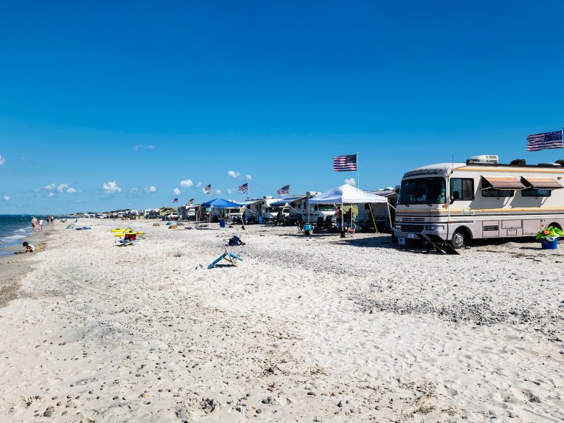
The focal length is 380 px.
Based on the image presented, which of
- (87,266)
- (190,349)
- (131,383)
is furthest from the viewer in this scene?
(87,266)

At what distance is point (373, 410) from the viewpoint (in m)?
3.53

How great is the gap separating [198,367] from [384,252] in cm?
1077

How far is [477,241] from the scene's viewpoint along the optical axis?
17.0 m

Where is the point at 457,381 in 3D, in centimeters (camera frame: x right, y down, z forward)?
(184, 179, 408)

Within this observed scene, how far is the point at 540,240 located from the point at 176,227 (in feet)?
96.5

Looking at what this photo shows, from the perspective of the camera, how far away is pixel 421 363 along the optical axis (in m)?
4.54

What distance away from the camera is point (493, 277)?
9.12 metres

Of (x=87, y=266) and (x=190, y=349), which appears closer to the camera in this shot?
(x=190, y=349)

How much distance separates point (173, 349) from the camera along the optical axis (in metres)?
5.12

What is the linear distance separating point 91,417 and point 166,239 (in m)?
20.8

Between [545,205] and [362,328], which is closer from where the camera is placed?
[362,328]

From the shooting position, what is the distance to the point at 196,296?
27.4 ft

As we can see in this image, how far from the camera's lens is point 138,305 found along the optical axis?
25.2ft

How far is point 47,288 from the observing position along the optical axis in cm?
1024

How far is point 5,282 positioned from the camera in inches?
460

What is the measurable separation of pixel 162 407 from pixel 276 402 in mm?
1089

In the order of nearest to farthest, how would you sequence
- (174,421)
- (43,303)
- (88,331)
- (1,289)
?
(174,421)
(88,331)
(43,303)
(1,289)

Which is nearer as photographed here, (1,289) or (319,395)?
(319,395)

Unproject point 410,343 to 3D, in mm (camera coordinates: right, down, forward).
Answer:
(1718, 1777, 5194)

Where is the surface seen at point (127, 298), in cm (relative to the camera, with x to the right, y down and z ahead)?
(-342, 192, 838)

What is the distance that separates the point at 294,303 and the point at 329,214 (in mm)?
22322

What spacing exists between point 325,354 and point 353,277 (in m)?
5.01
